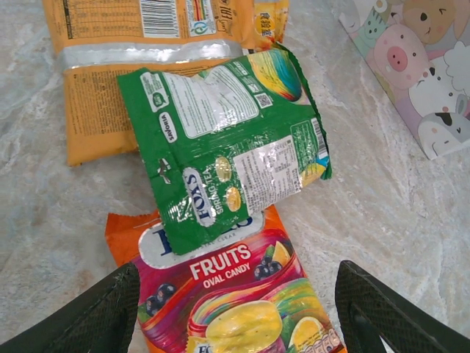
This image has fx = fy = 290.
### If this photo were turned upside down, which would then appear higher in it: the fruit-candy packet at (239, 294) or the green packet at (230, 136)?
The fruit-candy packet.

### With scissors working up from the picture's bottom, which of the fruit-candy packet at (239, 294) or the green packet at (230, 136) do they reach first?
The fruit-candy packet.

